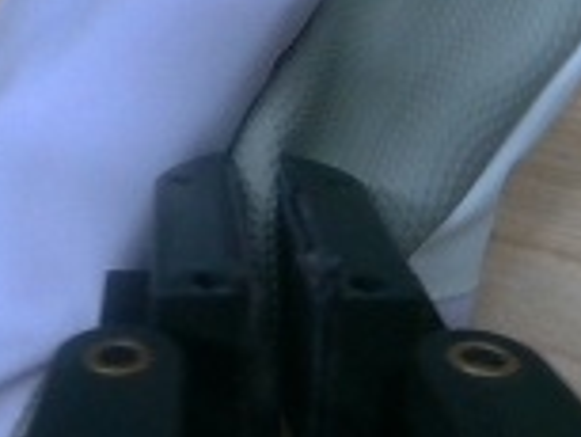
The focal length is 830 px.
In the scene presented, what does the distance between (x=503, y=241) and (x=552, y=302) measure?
0.011m

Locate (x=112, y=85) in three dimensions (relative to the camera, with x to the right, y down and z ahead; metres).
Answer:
(-0.021, -0.016, 0.094)

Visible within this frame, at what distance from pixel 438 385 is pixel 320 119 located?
52 mm

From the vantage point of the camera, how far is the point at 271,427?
8.8cm

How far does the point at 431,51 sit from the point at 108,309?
0.060 m

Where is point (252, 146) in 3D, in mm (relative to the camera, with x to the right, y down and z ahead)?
(-5, -9, 105)

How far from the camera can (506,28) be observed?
0.111m

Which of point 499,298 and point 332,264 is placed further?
point 499,298

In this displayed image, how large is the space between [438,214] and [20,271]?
53mm

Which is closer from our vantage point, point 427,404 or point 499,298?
point 427,404

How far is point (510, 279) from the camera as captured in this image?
129 millimetres

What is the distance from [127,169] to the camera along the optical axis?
9.3 centimetres

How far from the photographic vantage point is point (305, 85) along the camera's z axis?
11.1 centimetres

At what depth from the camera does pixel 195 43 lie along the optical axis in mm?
96

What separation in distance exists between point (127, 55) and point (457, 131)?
0.044 meters

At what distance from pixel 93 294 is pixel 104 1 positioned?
0.115ft

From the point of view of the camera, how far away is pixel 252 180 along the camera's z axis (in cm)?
10.3

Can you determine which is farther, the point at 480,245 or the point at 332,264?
the point at 480,245

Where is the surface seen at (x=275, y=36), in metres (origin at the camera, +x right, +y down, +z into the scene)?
(-0.002, -0.022, 0.100)

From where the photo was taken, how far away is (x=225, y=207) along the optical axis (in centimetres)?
8.8

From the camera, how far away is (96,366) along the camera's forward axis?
6.7 cm
